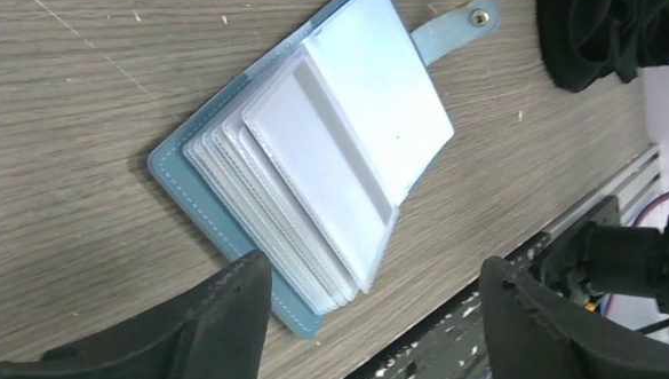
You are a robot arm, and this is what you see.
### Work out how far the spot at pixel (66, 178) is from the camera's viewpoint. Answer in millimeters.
About 164 millimeters.

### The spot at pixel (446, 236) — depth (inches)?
Approximately 12.0 inches.

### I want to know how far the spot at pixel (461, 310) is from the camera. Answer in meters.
About 0.314 meters from the camera.

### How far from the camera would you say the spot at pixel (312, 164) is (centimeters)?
It's 20.1 centimeters away.

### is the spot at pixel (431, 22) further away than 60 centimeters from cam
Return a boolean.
false

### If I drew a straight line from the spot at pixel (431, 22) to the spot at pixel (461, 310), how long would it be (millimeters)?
Looks like 179 millimeters.

